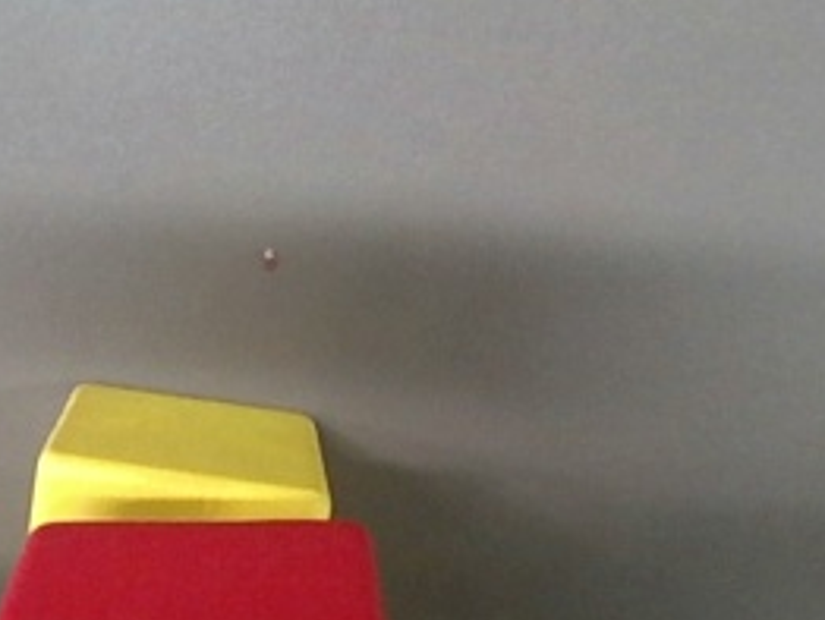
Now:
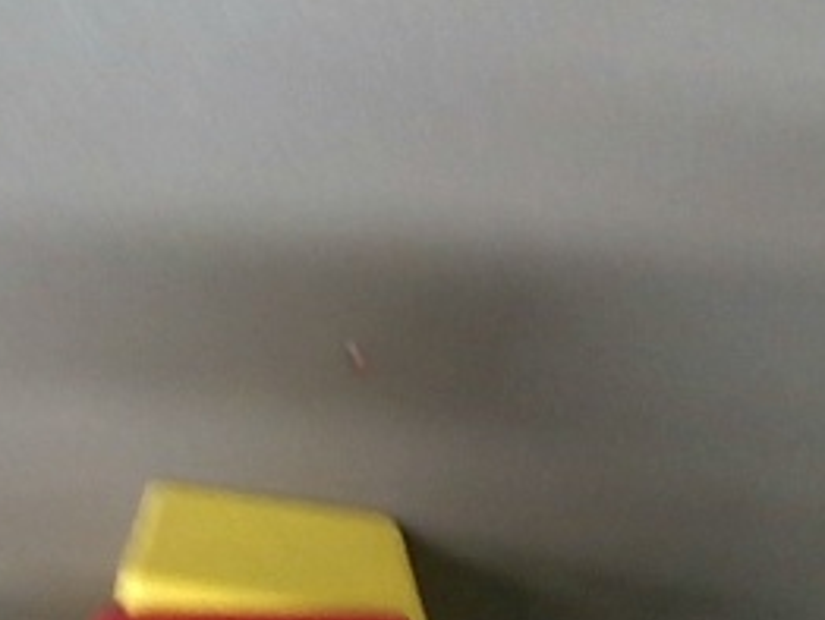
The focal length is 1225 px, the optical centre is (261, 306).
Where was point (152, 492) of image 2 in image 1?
[78, 396]
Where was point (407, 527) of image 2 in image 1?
[323, 423]
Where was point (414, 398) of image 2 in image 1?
[330, 301]
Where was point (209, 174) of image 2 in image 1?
[127, 83]
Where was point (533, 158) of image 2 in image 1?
[442, 66]
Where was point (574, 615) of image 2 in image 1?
[488, 511]
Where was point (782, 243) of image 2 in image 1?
[682, 148]
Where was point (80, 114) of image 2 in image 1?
[0, 25]
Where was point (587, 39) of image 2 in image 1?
out of view
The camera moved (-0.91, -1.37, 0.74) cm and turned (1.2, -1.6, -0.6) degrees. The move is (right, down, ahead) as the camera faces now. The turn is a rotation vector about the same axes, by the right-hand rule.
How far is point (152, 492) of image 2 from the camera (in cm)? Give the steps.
Same point in image 1: (78, 396)
Lens distortion: small
Corrected for the turn = (78, 396) rotated by (-1.2, 1.6, 0.6) degrees = (111, 420)
Parallax in y = 420 − 492 = -72 px
Pixels from centre = 420 − 306 = 114 px
Depth = (focal length × move down − pixels from centre × move ahead) / parallax = (1225 × (-1.37) − 114 × 0.74) / (-72) = (-1678.25 − 84.36) / (-72) = -1762.61 / (-72) = 24.5 cm
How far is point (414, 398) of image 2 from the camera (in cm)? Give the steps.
Same point in image 1: (330, 301)
Lens distortion: small
Corrected for the turn = (330, 301) rotated by (-1.2, 1.6, 0.6) degrees = (364, 328)
Parallax in y = 328 − 398 = -70 px
Pixels from centre = 328 − 306 = 22 px
Depth = (focal length × move down − pixels from centre × move ahead) / parallax = (1225 × (-1.37) − 22 × 0.74) / (-70) = (-1678.25 − 16.28) / (-70) = -1694.53 / (-70) = 24.2 cm
